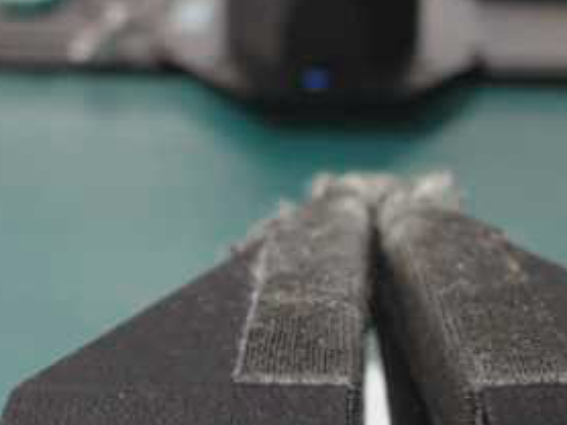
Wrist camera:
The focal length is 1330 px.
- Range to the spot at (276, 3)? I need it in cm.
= 72.9
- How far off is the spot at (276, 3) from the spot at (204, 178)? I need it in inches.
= 4.1
